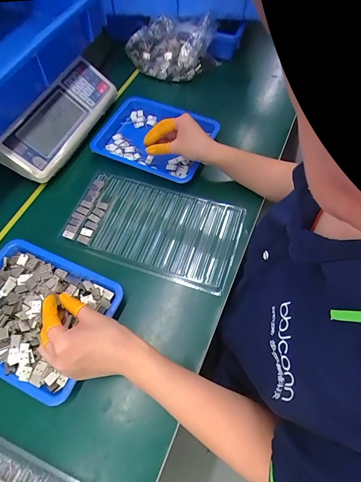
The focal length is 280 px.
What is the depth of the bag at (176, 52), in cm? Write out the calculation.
Opposite edges: (124, 46), (209, 46)
True size ≈ 18.9 cm
Apparent size = 209 - 124 = 85 px
Depth = focal length * true size / apparent size = 280 * 18.9 / 85 = 62.3 cm
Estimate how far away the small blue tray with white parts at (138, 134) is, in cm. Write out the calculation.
Opposite edges: (99, 130), (198, 167)
True size ≈ 21.3 cm
Apparent size = sqrt((198 - 99)^2 + (167 - 130)^2) = 106 px
Depth = focal length * true size / apparent size = 280 * 21.3 / 106 = 56.3 cm
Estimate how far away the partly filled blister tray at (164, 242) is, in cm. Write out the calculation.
Opposite edges: (75, 207), (235, 256)
True size ≈ 28.9 cm
Apparent size = sqrt((235 - 75)^2 + (256 - 207)^2) = 167 px
Depth = focal length * true size / apparent size = 280 * 28.9 / 167 = 48.5 cm
